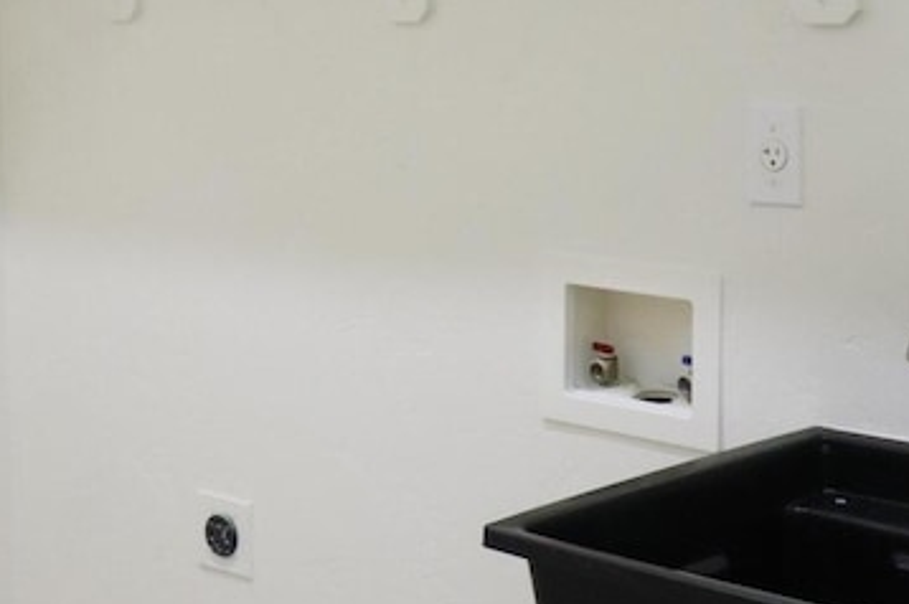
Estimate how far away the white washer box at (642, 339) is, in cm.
226.6
